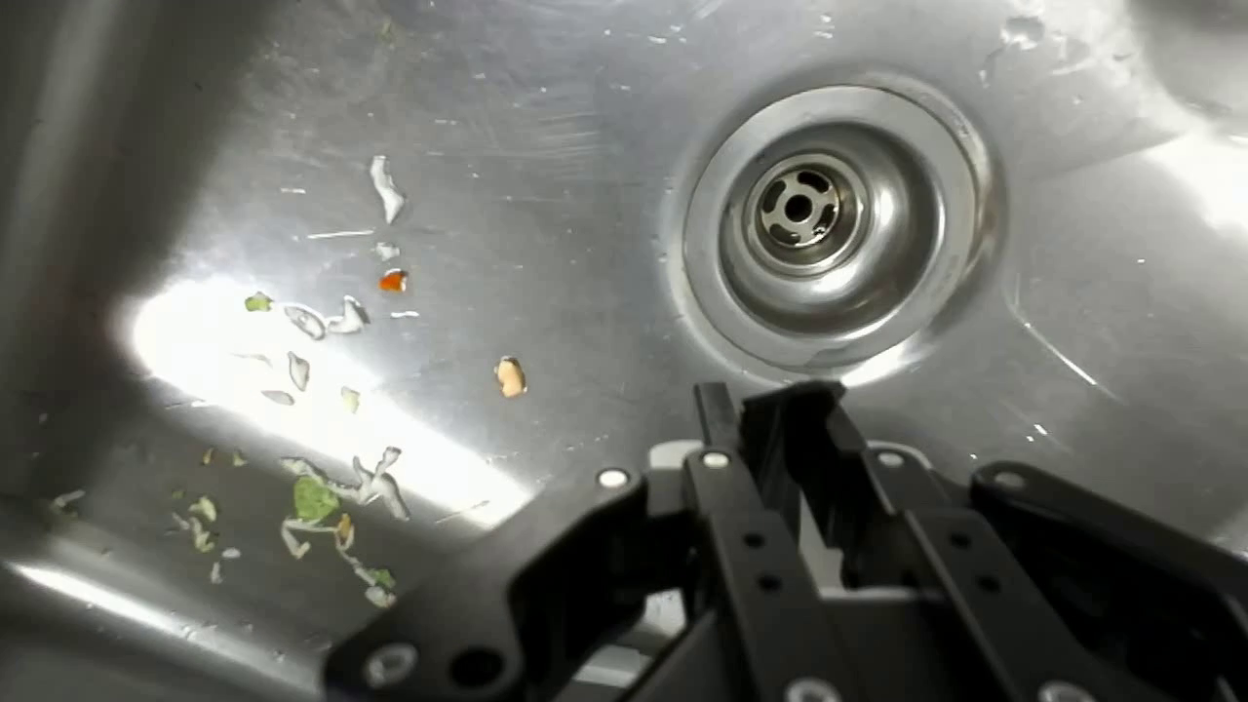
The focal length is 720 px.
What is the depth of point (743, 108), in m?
0.25
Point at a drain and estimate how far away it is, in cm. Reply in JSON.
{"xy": [830, 220], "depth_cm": 27.7}
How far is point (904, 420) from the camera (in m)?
0.30
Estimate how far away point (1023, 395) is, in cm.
29.5
